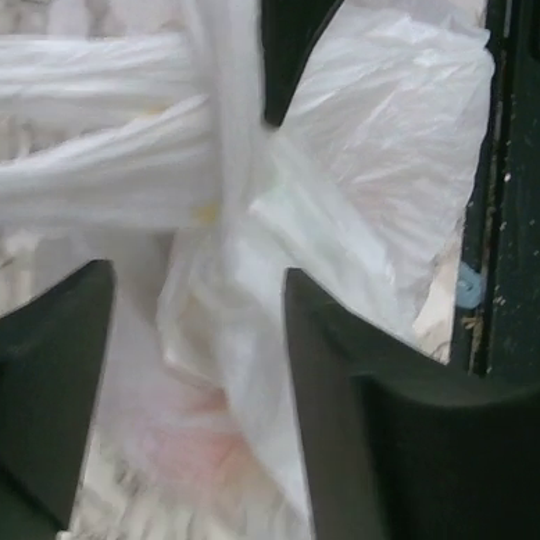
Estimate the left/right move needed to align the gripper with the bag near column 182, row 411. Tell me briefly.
It comes to 0.8 centimetres to the left.
